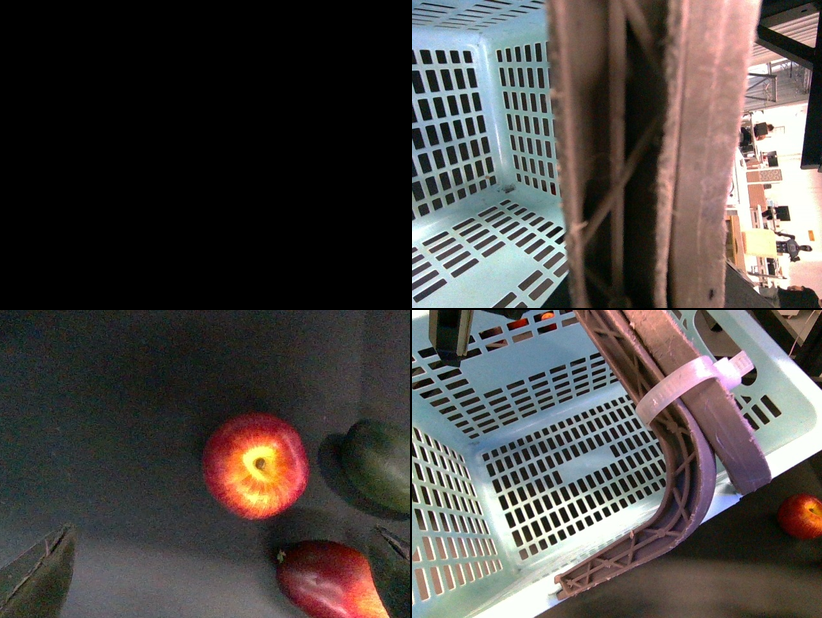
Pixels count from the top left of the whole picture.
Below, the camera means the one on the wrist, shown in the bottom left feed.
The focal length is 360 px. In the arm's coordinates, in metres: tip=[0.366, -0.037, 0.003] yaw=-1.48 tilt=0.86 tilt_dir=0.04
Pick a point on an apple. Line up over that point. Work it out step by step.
Apple: at (255, 466)
Spot straight below the gripper: (180, 565)
Error right in the picture ~ 0.048 m
Error up in the picture ~ 0.067 m
Picture right, in the arm's axes = (cos(yaw), sin(yaw)) = (cos(-1.48), sin(-1.48)) = (0.091, -0.996)
Picture up, in the arm's axes = (-sin(yaw), cos(yaw)) = (0.996, 0.091)
Move = error right * picture right + error up * picture up = 0.048 * (0.091, -0.996) + 0.067 * (0.996, 0.091) = (0.071, -0.042) m
Goal = tip + move = (0.366, -0.037) + (0.071, -0.042) = (0.437, -0.079) m
Length of the move = sqrt(0.071**2 + (-0.042)**2) = 0.082 m
Lined up before moving (within 0.02 m)? 0.082 >= 0.02, so no
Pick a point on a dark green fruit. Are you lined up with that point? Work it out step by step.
Dark green fruit: at (393, 467)
Spot straight below the gripper: (180, 565)
Error right in the picture ~ 0.161 m
Error up in the picture ~ 0.075 m
Picture right, in the arm's axes = (cos(yaw), sin(yaw)) = (cos(-1.48), sin(-1.48)) = (0.091, -0.996)
Picture up, in the arm's axes = (-sin(yaw), cos(yaw)) = (0.996, 0.091)
Move = error right * picture right + error up * picture up = 0.161 * (0.091, -0.996) + 0.075 * (0.996, 0.091) = (0.089, -0.154) m
Goal = tip + move = (0.366, -0.037) + (0.089, -0.154) = (0.455, -0.191) m
Length of the move = sqrt(0.089**2 + (-0.154)**2) = 0.178 m
Lined up (within 0.02 m)? 0.178 >= 0.02, so no
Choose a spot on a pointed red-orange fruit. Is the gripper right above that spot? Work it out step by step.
Pointed red-orange fruit: at (334, 594)
Spot straight below the gripper: (180, 565)
Error right in the picture ~ 0.105 m
Error up in the picture ~ -0.020 m
Picture right, in the arm's axes = (cos(yaw), sin(yaw)) = (cos(-1.48), sin(-1.48)) = (0.091, -0.996)
Picture up, in the arm's axes = (-sin(yaw), cos(yaw)) = (0.996, 0.091)
Move = error right * picture right + error up * picture up = 0.105 * (0.091, -0.996) + (-0.020) * (0.996, 0.091) = (-0.010, -0.106) m
Goal = tip + move = (0.366, -0.037) + (-0.010, -0.106) = (0.356, -0.143) m
Length of the move = sqrt((-0.010)**2 + (-0.106)**2) = 0.106 m
Lined up (within 0.02 m)? 0.106 >= 0.02, so no
